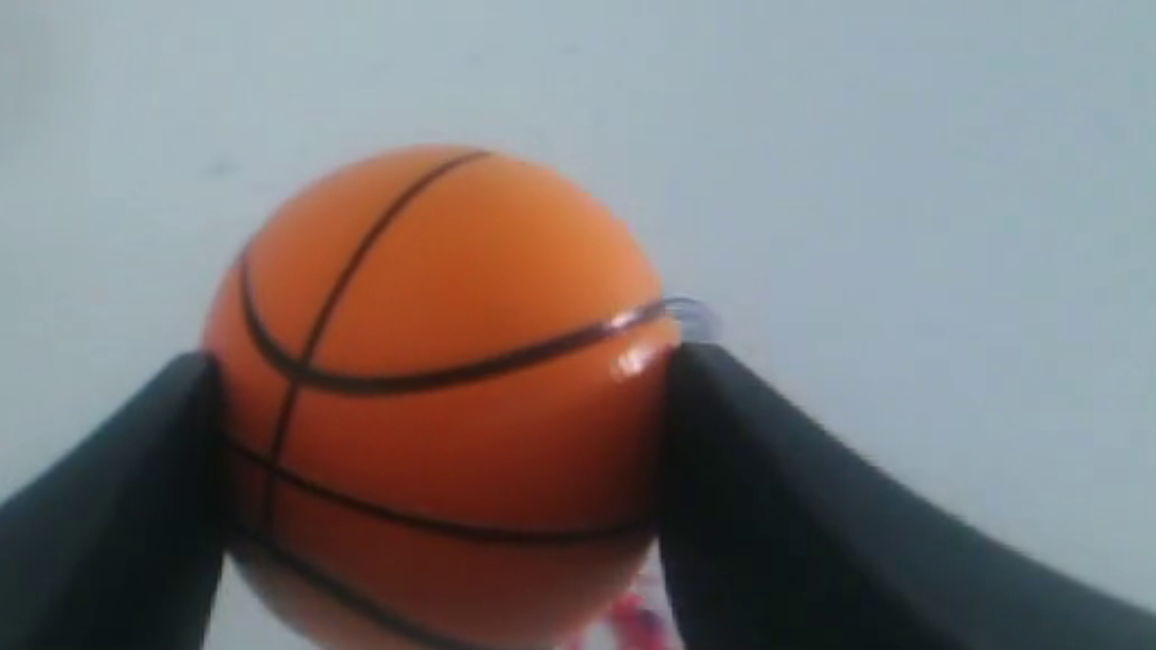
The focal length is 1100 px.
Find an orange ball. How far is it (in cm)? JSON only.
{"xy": [440, 335], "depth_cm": 10.6}
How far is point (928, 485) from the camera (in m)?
0.413
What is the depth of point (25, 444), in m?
0.276
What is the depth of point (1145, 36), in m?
0.343
